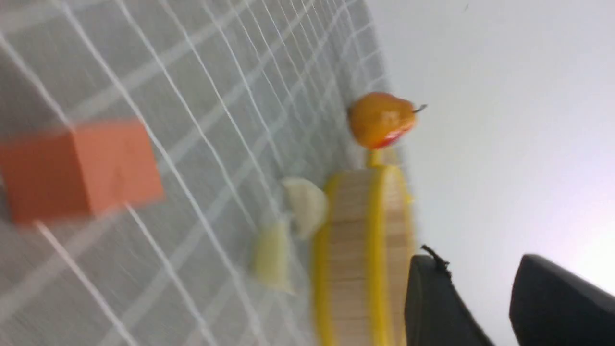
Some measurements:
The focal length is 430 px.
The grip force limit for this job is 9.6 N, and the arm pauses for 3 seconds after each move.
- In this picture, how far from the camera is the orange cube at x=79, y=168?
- approx. 5.5in
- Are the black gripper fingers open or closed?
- They look open.
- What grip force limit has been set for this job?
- The grip force limit is 9.6 N.
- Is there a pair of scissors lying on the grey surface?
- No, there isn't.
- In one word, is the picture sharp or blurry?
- Blurry
